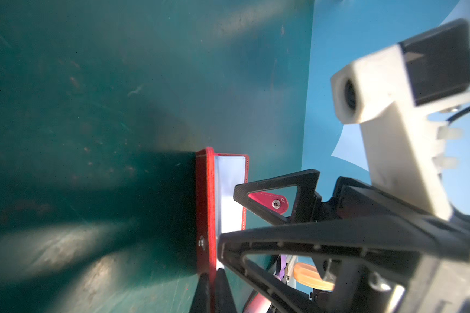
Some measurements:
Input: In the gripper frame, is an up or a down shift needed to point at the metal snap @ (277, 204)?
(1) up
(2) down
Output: 2
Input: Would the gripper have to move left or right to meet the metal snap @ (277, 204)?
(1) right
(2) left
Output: 1
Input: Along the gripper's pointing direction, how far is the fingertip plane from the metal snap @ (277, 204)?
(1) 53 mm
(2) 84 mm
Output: 2
